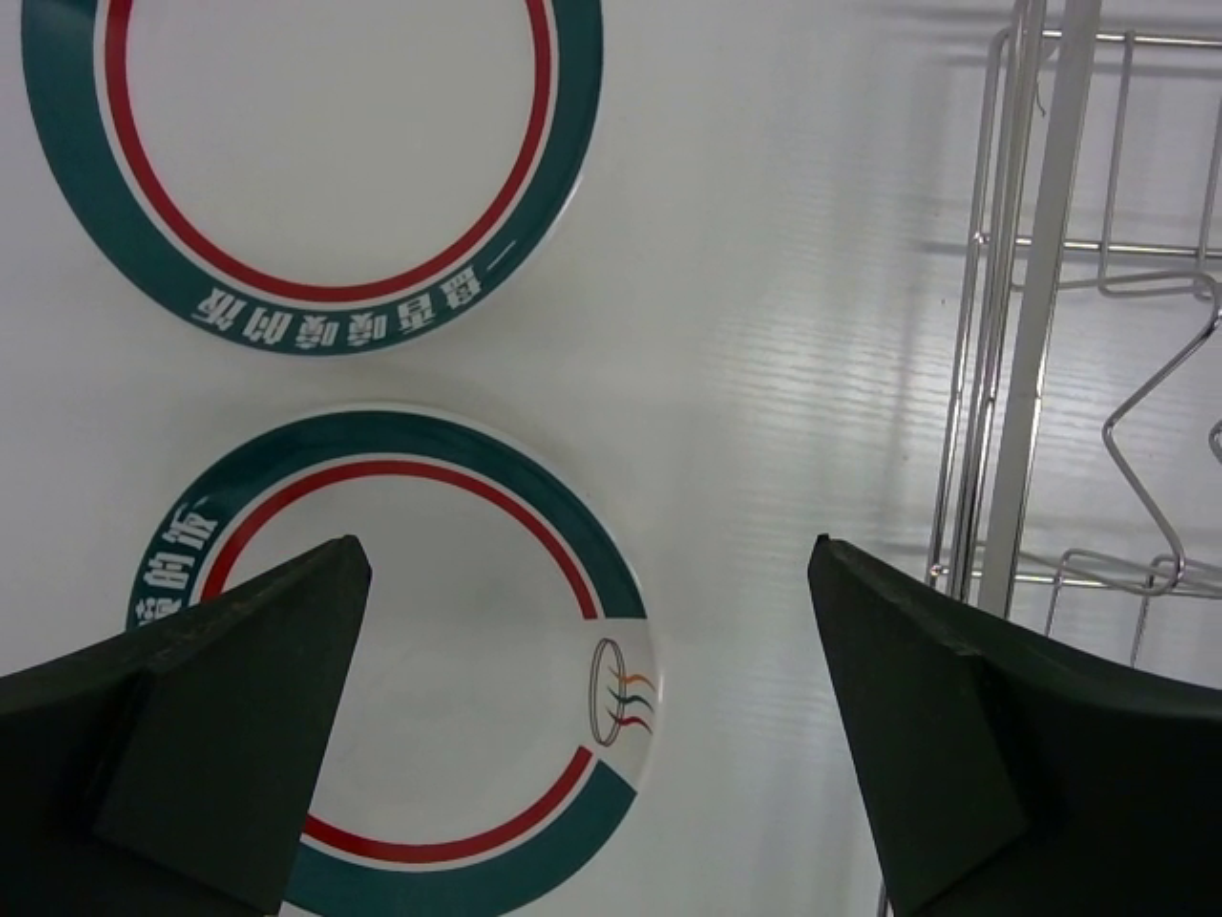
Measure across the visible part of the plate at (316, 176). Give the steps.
Physical span ≈ 18.8 cm
Edges: (56, 177), (577, 177)
Span in pixels = 577 - 56 = 521 px
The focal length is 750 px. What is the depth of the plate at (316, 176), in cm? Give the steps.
Distance = focal length · physical span / span in pixels = 750 · 18.8 / 521 = 27.1 cm
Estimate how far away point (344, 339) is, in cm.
27.0
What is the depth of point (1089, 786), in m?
0.062
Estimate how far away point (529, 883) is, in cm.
28.1
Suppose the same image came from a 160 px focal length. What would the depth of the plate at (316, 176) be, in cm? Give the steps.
Distance = focal length · physical span / span in pixels = 160 · 18.8 / 521 = 5.8 cm
